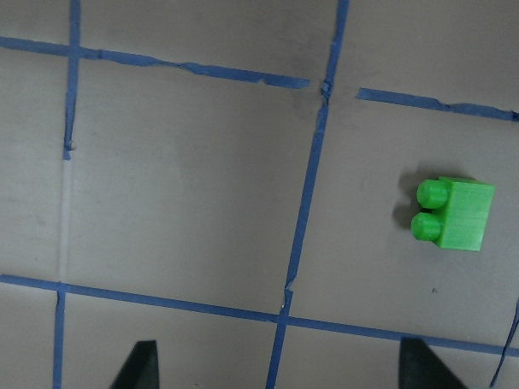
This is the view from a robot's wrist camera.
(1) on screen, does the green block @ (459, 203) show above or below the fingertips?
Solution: above
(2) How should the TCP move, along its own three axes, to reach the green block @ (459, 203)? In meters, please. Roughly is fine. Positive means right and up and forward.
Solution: [0.18, 0.04, 0.20]
